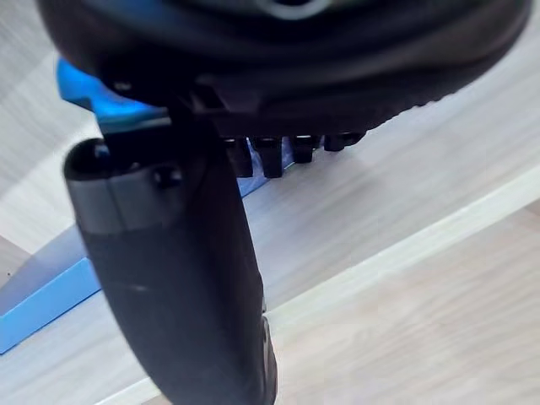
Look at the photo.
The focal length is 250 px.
Operator: Find the distance between the spot at (407, 240) and the camera. [inches]
Robot: 4.1 inches.
Operator: Find the distance between the spot at (286, 321) and the camera. [inches]
Robot: 4.4 inches.
Operator: Find the distance between the spot at (63, 313) and the camera. [inches]
Robot: 9.0 inches.
Operator: Find the distance between the spot at (245, 226) and the camera. [inches]
Robot: 3.2 inches.
Operator: Find the distance between the spot at (460, 111) and the camera. [inches]
Robot: 5.6 inches.
Operator: Find the distance between the spot at (137, 364) and the camera. [inches]
Robot: 6.0 inches.
